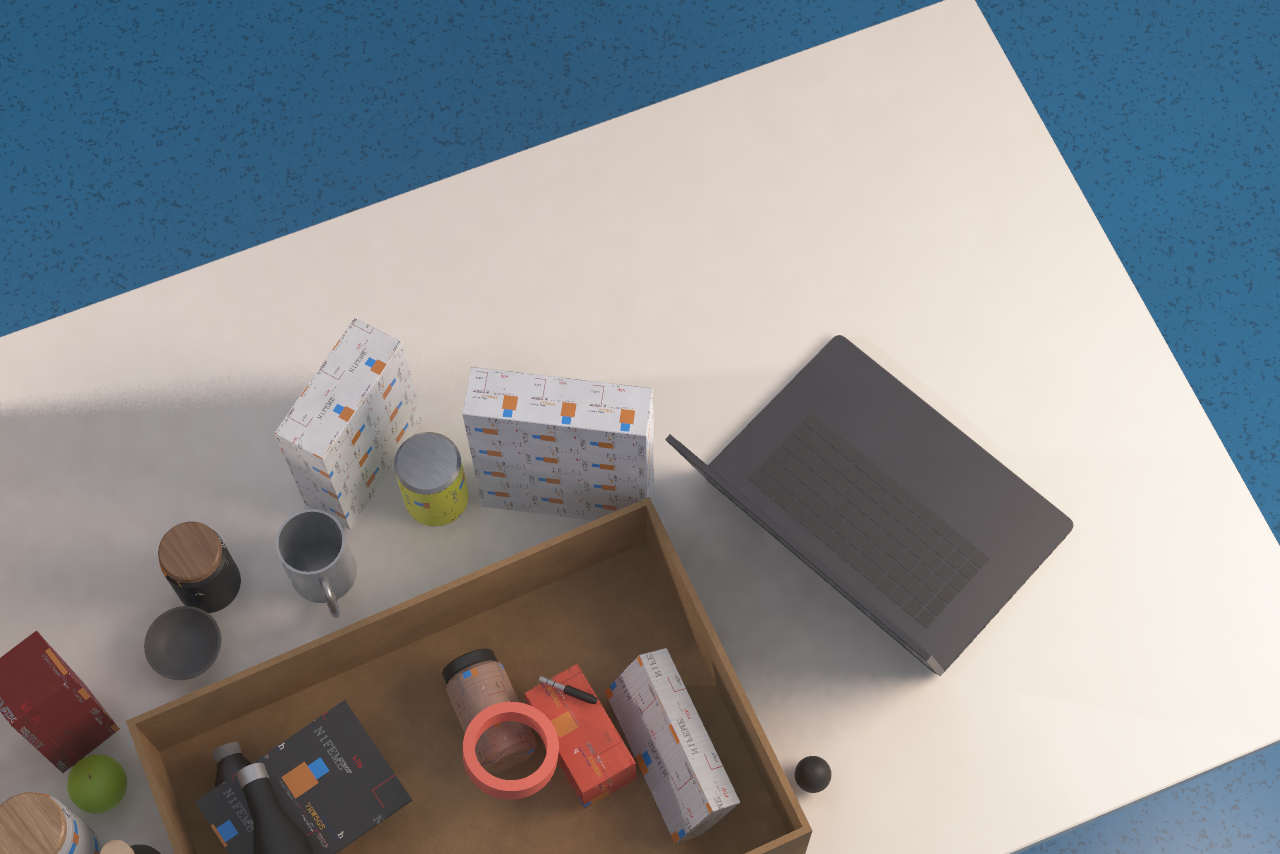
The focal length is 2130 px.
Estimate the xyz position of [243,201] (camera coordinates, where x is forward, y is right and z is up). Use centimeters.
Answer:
(328.2, -61.1, 34.8)

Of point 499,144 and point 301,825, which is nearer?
point 301,825

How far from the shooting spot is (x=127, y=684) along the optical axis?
2.357 meters

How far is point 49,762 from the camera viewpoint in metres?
2.323

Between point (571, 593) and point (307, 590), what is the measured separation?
11.54 inches

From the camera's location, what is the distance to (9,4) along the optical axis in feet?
11.239

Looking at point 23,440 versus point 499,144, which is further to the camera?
point 499,144

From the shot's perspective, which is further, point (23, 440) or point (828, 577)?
point (23, 440)

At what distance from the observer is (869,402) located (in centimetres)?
246.8

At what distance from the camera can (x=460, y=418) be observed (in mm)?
2478

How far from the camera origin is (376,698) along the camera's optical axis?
7.694 feet

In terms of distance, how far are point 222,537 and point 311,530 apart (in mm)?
117

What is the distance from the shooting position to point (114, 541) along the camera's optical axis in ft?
7.948

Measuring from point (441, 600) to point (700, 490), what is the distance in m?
0.340

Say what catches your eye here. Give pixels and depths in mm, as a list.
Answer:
- ball (812, 774): 2271 mm
- box (671, 746): 2240 mm

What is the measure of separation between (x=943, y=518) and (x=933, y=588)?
3.36 inches

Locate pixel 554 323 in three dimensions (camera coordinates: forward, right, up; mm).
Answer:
(2525, -101, 123)

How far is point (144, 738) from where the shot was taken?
88.46 inches
